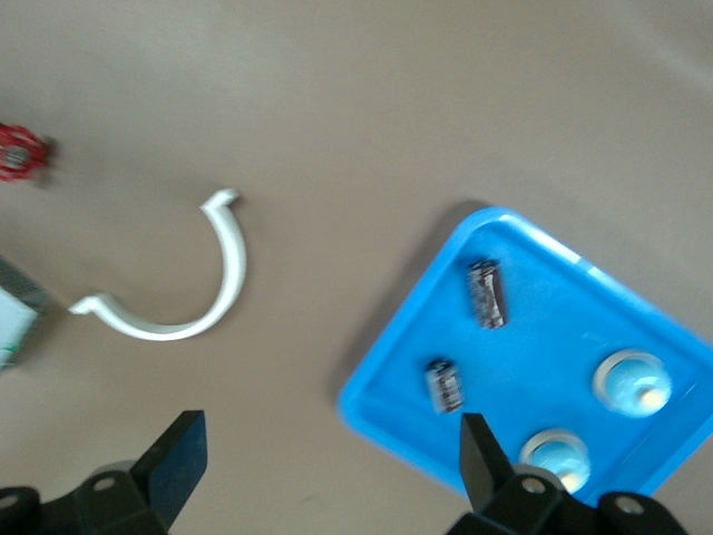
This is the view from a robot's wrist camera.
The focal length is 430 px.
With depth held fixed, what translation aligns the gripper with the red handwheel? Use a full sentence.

Centering the claw on the red handwheel means moving it 29.3 centimeters left and 15.1 centimeters up.

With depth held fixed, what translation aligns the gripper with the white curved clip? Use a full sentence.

Centering the claw on the white curved clip means moving it 23.7 centimeters left and 0.1 centimeters up.

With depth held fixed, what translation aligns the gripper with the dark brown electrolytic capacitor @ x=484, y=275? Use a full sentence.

Centering the claw on the dark brown electrolytic capacitor @ x=484, y=275 means moving it 12.3 centimeters right and 3.9 centimeters up.

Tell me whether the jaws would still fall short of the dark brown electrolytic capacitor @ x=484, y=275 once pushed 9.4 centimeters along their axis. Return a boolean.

True

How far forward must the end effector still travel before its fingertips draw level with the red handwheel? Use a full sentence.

The along-axis distance from the fingertips to the red handwheel works out to 23.5 centimeters.

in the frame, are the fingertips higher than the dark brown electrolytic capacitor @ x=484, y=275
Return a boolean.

False.

